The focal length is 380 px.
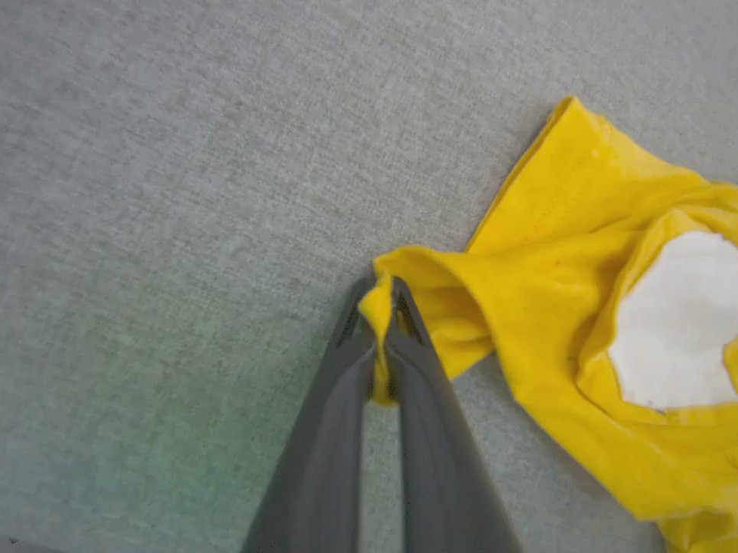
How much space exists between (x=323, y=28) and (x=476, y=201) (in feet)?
0.222

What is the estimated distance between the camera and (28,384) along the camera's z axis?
8.4 cm

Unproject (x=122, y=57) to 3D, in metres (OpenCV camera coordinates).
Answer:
(-0.062, -0.055, 0.089)

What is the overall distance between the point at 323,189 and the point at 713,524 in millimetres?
163

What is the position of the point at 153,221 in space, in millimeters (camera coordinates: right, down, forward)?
(-53, -14, 91)

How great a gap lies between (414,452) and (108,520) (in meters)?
0.081

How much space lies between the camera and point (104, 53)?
0.287 feet

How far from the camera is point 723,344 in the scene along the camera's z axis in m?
0.121

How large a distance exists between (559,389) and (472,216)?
0.187ft

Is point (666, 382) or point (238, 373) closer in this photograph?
point (238, 373)

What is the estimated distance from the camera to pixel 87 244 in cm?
8.7

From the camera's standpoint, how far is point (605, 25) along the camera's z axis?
13.7 cm

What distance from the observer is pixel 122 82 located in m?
0.089

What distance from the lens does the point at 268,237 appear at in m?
0.097

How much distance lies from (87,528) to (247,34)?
0.133m

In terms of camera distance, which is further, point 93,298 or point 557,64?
point 557,64

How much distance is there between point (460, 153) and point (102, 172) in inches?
3.78

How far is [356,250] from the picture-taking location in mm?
103

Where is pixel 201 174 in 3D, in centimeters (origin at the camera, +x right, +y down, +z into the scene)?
(-4.3, -2.6, 9.3)

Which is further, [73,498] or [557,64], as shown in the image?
[557,64]

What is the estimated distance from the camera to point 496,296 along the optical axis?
102mm
